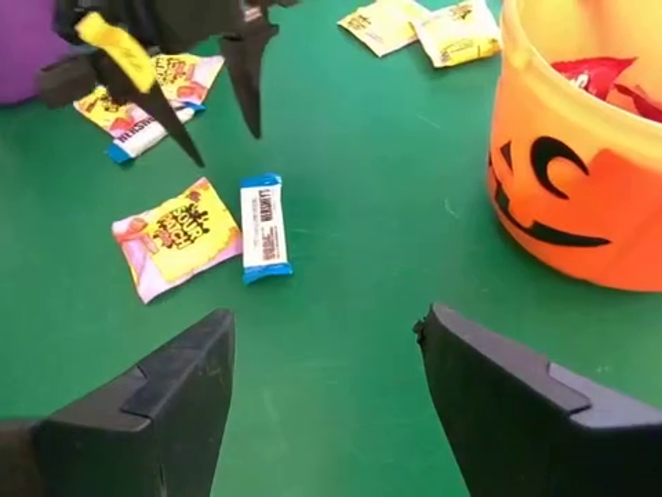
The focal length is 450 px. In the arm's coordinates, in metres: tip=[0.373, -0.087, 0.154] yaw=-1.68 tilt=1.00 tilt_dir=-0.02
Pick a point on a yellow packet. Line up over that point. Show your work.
Yellow packet: pixel (458, 32)
Going straight down, the gripper lands at: (350, 457)
Gap right in the picture ~ 0.128 m
Gap up in the picture ~ 0.356 m
Picture right, in the arm's axes = (cos(yaw), sin(yaw)) = (cos(-1.68), sin(-1.68)) = (-0.109, -0.994)
Picture up, in the arm's axes = (-sin(yaw), cos(yaw)) = (0.994, -0.109)
Move = gap right * picture right + gap up * picture up = 0.128 * (-0.109, -0.994) + 0.356 * (0.994, -0.109) = (0.340, -0.166) m
Goal = tip + move = (0.373, -0.087) + (0.340, -0.166) = (0.713, -0.253) m
Length of the move = sqrt(0.340**2 + (-0.166)**2) = 0.378 m
Already lined up (within 0.02 m)? 0.378 >= 0.02, so no
